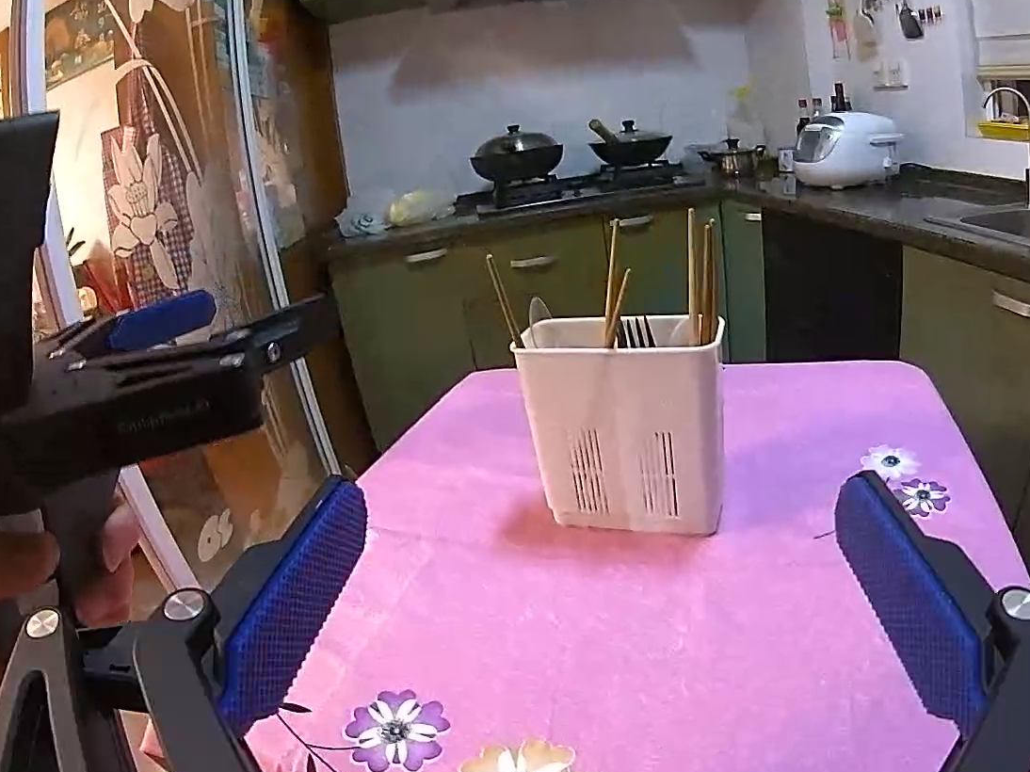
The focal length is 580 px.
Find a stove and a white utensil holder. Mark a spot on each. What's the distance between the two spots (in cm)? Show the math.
Stove: pixel (539, 192), depth ≈ 192.4 cm
White utensil holder: pixel (627, 426), depth ≈ 39.4 cm
Offset across the image ≈ 55.4 cm
Depth offset = 192.4 − 39.4 = 153.0 cm
Distance = √(offset across the image² + depth offset²) = √(55.4² + 153.0²) = 162.7 cm
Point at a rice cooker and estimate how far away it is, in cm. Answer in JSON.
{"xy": [842, 150], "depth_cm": 142.7}
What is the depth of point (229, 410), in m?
0.131
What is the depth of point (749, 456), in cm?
51.0
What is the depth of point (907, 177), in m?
1.594
